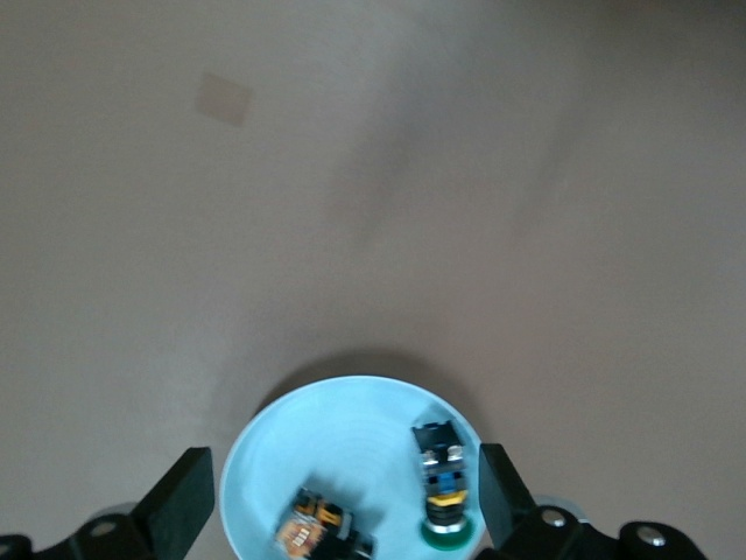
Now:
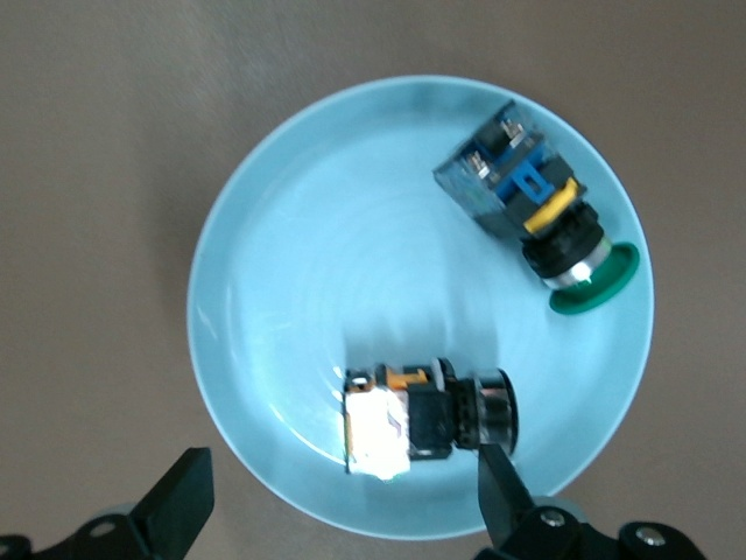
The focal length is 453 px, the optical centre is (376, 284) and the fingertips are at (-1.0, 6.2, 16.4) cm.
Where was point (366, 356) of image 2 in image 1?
[315, 485]
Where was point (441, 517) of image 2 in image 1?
out of view
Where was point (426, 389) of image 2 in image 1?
[335, 534]
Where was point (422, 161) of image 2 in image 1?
[410, 417]
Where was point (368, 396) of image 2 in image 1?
[304, 518]
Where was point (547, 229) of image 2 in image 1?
[438, 506]
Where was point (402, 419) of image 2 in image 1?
[314, 543]
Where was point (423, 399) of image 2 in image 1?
[330, 539]
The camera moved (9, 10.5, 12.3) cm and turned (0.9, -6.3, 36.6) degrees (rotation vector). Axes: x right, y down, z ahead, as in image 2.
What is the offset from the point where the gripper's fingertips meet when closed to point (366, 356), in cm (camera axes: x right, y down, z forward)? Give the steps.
Same point in image 1: (315, 485)
Lens distortion: small
Without the rotation = (315, 485) rotated by (-0.9, 6.3, -36.6) degrees = (497, 476)
Parallax in x = 497 − 366 = 131 px
Pixels from centre = 497 − 376 = 121 px
Depth = (focal length × move right − pixels from centre × move ahead) / parallax = (453 × 9 − 121 × 12.3) / 131 = (4077 − 1488.3) / 131 = 2588.7 / 131 = 19.8 cm
Right of the camera = (x − centre x) × depth / focal length = (366 − 376) × 19.8 / 453 = -0.4 cm
Down from the camera = (y − centre y) × depth / focal length = (356 − 284) × 19.8 / 453 = 3.1 cm
Offset = (right, down, depth) − fingertips = (-0.4, 3.1, 19.8) − (-1.0, 6.2, 16.4) = (0.6, -3.1, 3.4) cm
Would closing now pinch that exact spot? no
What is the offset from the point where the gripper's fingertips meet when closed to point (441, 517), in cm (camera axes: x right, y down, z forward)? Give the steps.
Same point in image 1: out of view, so can't triangulate
Depth ≈ 19.5 cm
Right of the camera = (x − centre x) × depth / focal length = (441 − 376) × 19.5 / 453 = 2.8 cm
Down from the camera = (y − centre y) × depth / focal length = (517 − 284) × 19.5 / 453 = 10.0 cm
Offset = (right, down, depth) − fingertips = (2.8, 10.0, 19.5) − (-1.0, 6.2, 16.4) = (3.8, 3.8, 3.1) cm
Would closing now pinch that exact spot? no
